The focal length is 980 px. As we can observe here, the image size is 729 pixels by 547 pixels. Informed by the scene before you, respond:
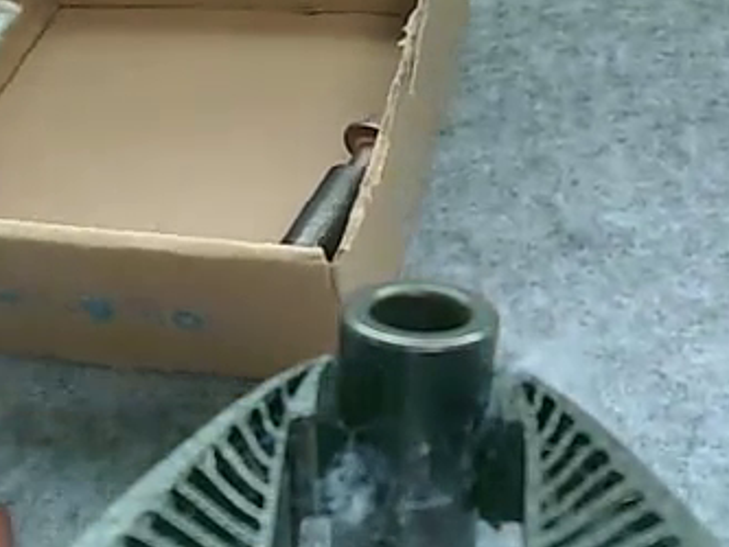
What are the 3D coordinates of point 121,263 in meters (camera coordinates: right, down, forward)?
(-0.055, -0.003, 0.231)

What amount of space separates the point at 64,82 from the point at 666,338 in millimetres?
220

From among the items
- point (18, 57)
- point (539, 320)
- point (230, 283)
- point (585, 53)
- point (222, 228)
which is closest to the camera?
point (230, 283)

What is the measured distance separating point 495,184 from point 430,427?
7.22 inches

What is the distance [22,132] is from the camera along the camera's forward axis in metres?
0.33

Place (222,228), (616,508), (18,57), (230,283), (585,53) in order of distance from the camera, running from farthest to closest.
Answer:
(18,57) → (585,53) → (222,228) → (230,283) → (616,508)

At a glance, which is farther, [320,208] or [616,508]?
[320,208]

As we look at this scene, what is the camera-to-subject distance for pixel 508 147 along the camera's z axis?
11.64 inches

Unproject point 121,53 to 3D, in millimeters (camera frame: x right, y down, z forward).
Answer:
(-84, -77, 351)

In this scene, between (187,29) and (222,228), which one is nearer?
(222,228)

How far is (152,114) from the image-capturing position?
32.8cm

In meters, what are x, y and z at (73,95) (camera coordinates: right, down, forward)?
(-0.097, -0.060, 0.340)

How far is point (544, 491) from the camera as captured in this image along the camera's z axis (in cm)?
10.2

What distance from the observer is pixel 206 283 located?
0.752 feet

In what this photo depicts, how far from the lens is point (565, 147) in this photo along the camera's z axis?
0.29 m

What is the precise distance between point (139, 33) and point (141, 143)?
0.06 m

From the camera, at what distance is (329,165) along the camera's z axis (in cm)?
30.2

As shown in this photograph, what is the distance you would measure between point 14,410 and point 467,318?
184mm

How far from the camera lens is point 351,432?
115 millimetres

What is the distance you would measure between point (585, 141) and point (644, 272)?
0.172 ft

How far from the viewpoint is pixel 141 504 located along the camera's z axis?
0.10m

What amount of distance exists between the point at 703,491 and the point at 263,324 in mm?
108

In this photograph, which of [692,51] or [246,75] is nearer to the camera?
[692,51]
